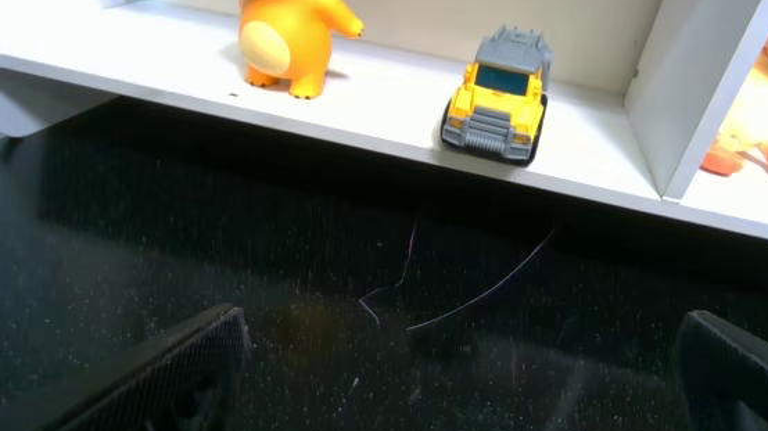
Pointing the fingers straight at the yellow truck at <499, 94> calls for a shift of 1.0 in right and 0.5 in up.
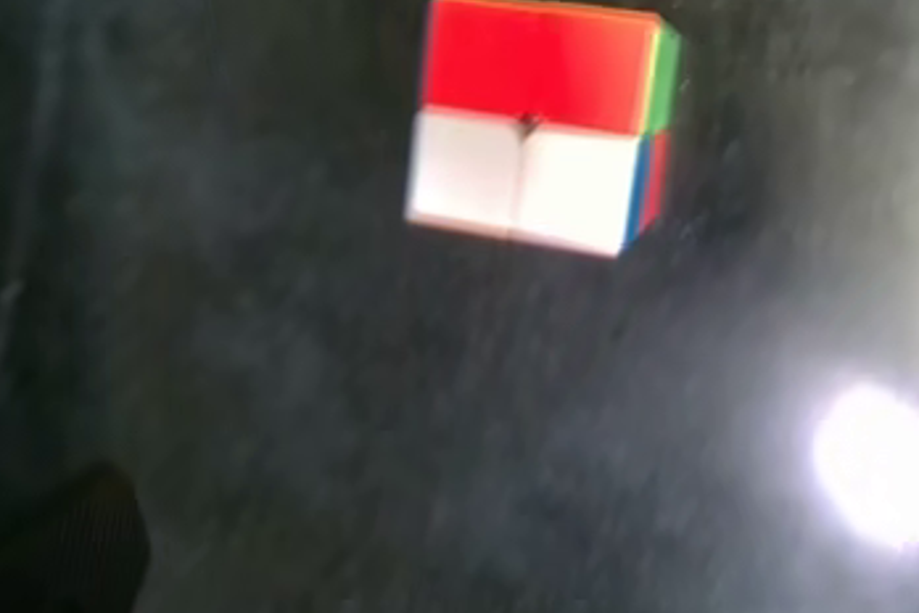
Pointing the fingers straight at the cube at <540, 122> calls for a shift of 0.2 in left and 0.1 in up.
